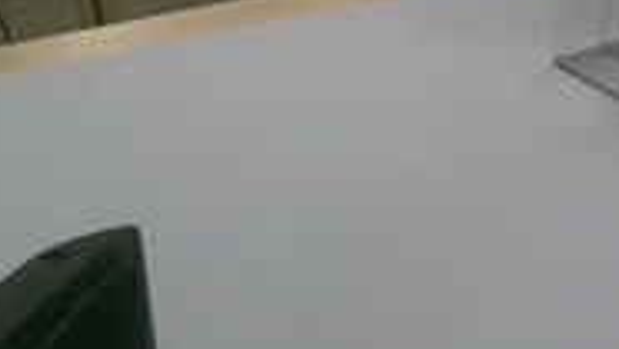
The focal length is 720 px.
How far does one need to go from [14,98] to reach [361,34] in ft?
0.626

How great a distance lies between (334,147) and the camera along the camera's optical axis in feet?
1.088

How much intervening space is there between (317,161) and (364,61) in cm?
10.6

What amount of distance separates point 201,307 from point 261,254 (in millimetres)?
33

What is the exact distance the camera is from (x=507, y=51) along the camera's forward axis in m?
0.415

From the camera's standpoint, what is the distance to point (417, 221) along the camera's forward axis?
28.3 cm

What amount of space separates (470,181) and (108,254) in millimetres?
238

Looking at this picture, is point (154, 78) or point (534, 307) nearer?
point (534, 307)

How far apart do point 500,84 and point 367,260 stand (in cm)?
16.3

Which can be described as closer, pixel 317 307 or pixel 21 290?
pixel 21 290

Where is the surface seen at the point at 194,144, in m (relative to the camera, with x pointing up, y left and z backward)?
(0.013, 0.050, -0.338)

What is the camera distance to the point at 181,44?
0.433 m

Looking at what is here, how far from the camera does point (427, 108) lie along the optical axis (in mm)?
361

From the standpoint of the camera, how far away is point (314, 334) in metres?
0.234

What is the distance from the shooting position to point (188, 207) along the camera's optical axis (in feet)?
0.974

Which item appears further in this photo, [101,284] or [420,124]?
[420,124]

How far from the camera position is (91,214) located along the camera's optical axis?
297 mm

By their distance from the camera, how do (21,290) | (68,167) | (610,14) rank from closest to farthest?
(21,290) → (68,167) → (610,14)

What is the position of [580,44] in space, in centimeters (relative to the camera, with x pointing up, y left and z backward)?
(7.0, -14.6, -37.6)

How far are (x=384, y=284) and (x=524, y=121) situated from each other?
5.41 inches

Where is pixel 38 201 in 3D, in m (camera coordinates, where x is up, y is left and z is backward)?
(-0.011, 0.106, -0.306)

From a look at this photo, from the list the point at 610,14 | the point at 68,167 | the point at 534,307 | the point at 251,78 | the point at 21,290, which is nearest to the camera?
the point at 21,290

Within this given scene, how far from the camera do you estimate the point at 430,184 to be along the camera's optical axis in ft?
0.994
